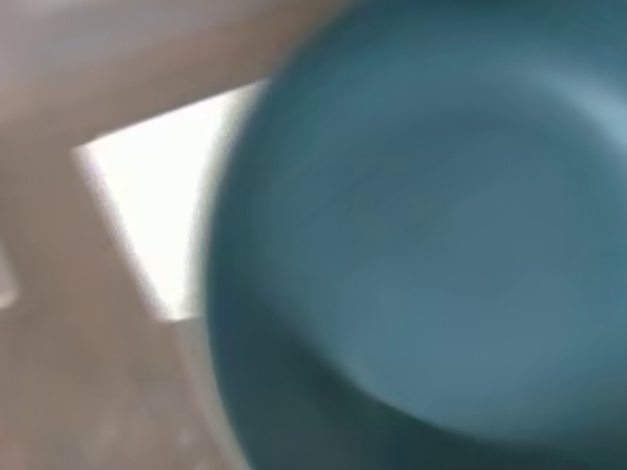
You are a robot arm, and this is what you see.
<question>From the camera, how far is the surface at x=86, y=190? Answer in cm. Leave out the unit.</question>
<answer>26.1</answer>
<question>Distance of the blue bowl seen at x=496, y=264 from the lens? Answer in cm. Leave out the unit.</question>
<answer>25.7</answer>
<question>How far away from the viewer does the surface at x=551, y=273 sit? Answer in cm. Leave out the unit.</question>
<answer>25.9</answer>
<question>Find the distance between the surface at x=521, y=32 and the camera. Answer in cm. Leave out the unit.</question>
<answer>23.8</answer>
